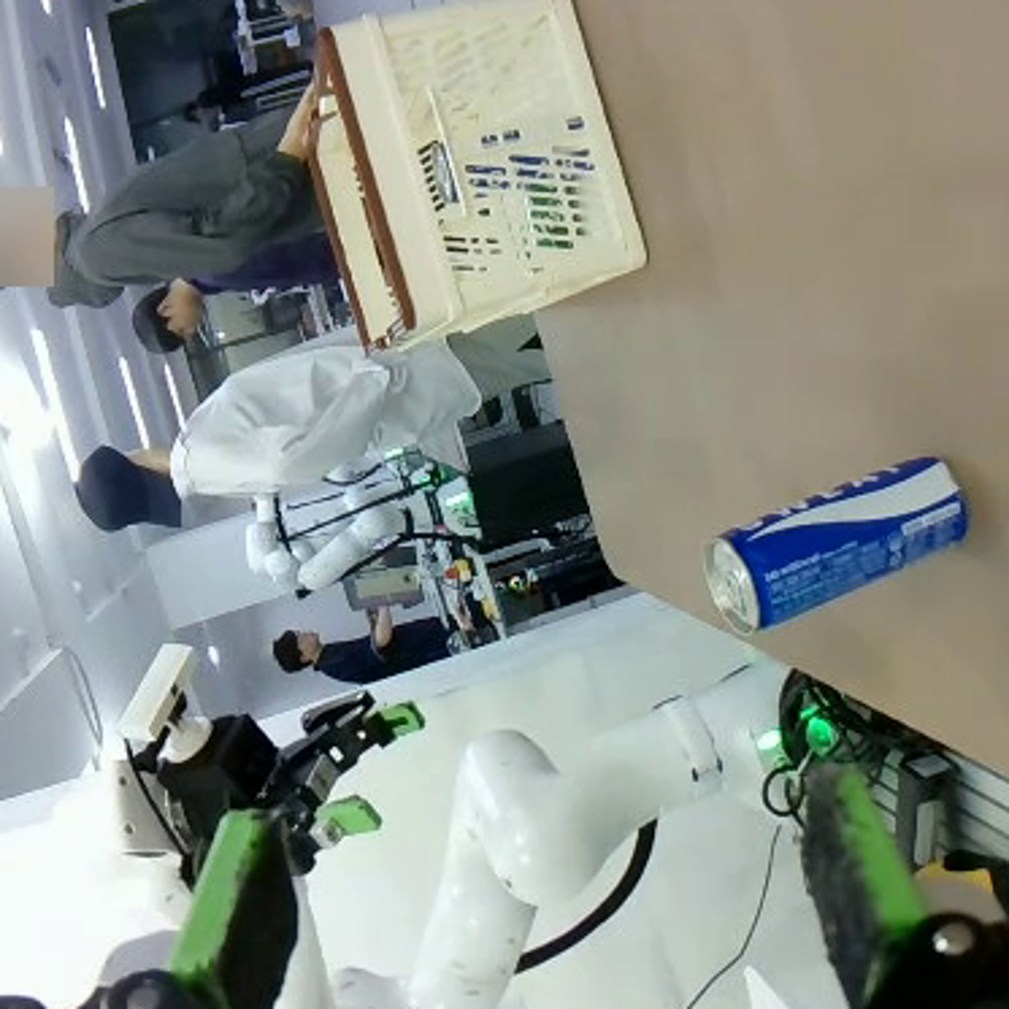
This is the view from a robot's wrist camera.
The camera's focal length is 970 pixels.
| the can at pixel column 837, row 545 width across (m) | 0.052 |
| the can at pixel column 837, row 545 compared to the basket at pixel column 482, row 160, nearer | can |
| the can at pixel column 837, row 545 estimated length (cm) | 14.0 |
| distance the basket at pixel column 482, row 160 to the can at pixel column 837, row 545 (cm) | 43.7 |
